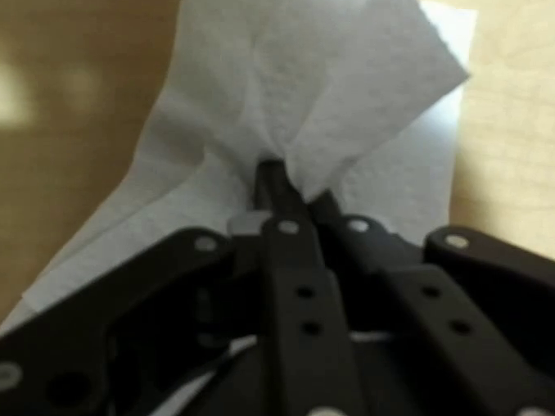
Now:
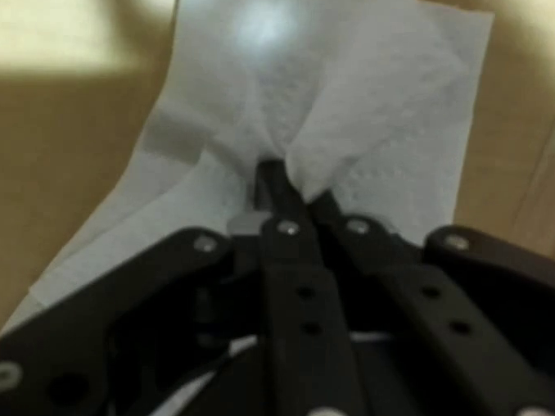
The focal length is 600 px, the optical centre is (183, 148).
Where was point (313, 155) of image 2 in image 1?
moved
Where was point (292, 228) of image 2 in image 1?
on the gripper
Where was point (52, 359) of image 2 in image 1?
on the gripper
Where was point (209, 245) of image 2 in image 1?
on the gripper
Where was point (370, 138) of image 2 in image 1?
moved
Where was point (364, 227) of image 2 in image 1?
on the gripper
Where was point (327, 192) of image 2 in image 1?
on the gripper
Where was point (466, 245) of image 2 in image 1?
on the gripper
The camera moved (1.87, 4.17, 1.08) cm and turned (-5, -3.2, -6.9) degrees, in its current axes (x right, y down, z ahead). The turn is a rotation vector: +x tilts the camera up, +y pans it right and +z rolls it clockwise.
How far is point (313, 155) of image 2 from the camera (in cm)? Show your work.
Match in image 1: it moved, so can't triangulate
Depth ≈ 16.0 cm
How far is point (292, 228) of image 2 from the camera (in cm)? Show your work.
Match in image 1: it moves with the camera, so can't triangulate
Depth ≈ 12.9 cm
